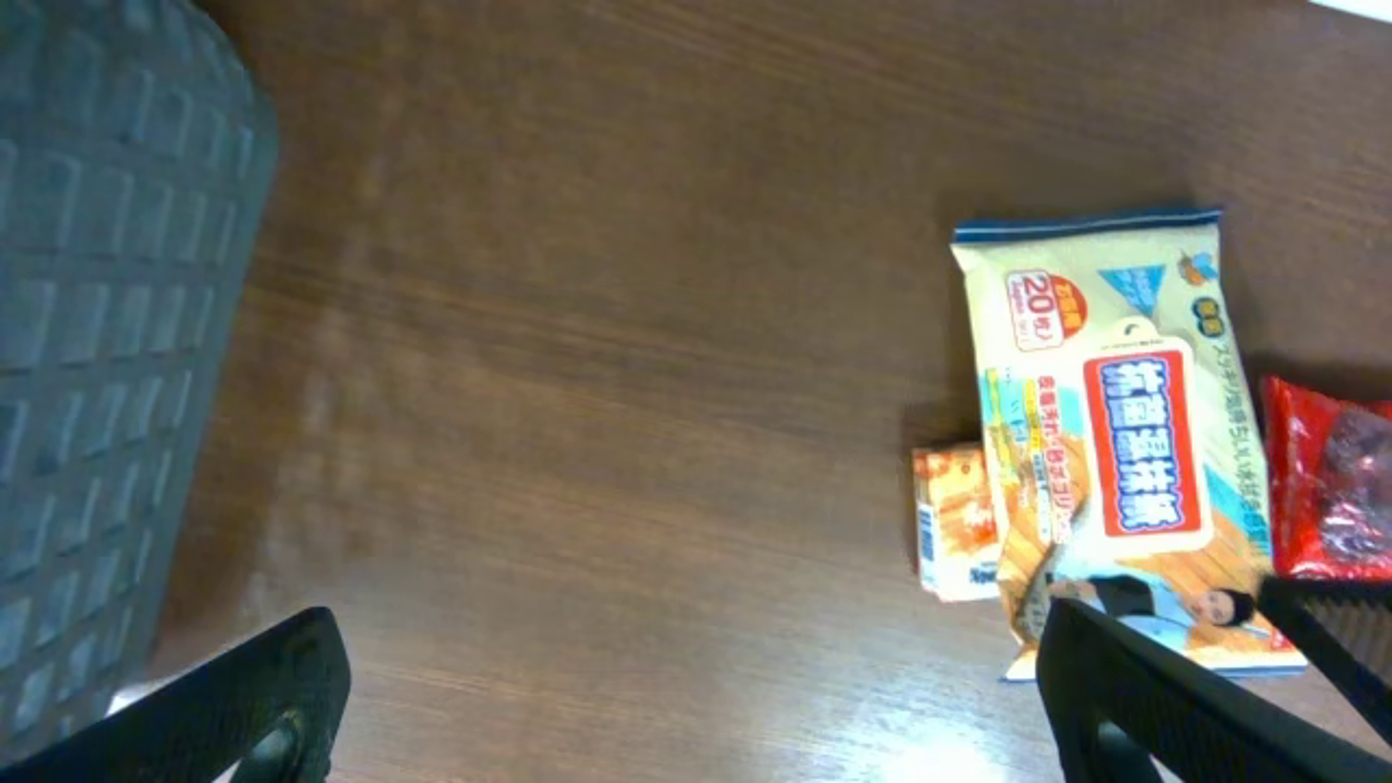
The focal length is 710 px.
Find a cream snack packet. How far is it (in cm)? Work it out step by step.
Position in the image: (1119, 431)
Endpoints: (989, 463), (1257, 428)
Span in the image = sqrt((1257 - 989)**2 + (463 - 428)**2) = 270 px
Physical span ~ 11.9 cm
Distance from the camera = focal length * physical span / span in the image = 710 * 11.9 / 270 = 31.3 cm
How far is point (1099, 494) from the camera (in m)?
0.329
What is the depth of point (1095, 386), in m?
0.330
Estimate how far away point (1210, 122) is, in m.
0.361
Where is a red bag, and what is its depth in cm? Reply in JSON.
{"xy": [1327, 433], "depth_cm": 34.8}
